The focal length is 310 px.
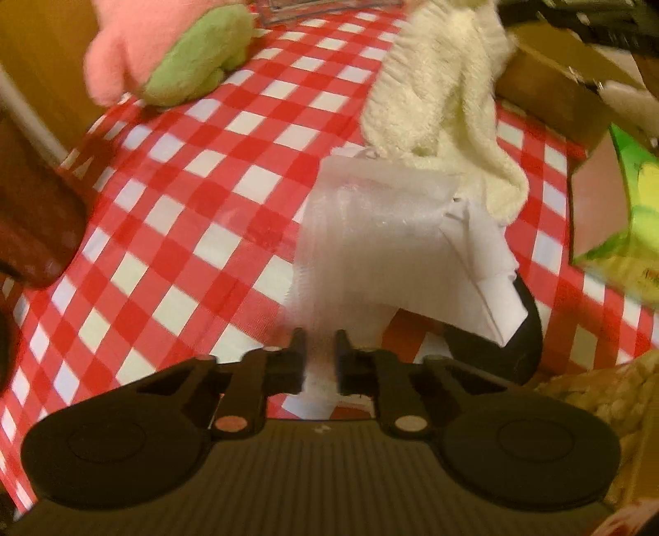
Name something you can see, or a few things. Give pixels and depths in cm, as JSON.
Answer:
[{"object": "red-checked counter", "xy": [198, 198], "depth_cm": 22.0}, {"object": "sheer white cloth", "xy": [371, 252], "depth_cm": 17.3}]

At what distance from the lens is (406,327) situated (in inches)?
6.88

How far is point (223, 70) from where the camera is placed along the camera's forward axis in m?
0.275

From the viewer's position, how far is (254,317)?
18.4cm

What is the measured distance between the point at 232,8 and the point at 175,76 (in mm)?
96

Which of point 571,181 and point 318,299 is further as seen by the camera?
point 571,181

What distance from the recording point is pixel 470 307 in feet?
0.440

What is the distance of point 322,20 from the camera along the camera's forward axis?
33.0cm

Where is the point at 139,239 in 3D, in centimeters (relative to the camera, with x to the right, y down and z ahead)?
(-14.3, -1.7, 21.2)

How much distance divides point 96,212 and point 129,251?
7.2 cm

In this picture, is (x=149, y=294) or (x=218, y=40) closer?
(x=149, y=294)

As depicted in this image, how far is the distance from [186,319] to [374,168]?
0.499 ft

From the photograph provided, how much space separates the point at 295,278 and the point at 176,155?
164mm

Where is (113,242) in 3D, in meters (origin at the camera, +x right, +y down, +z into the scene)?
(-0.172, -0.015, 0.213)

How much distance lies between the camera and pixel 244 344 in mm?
178

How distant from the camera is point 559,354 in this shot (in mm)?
151

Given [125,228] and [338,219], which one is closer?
[338,219]

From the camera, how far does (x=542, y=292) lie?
0.169 m
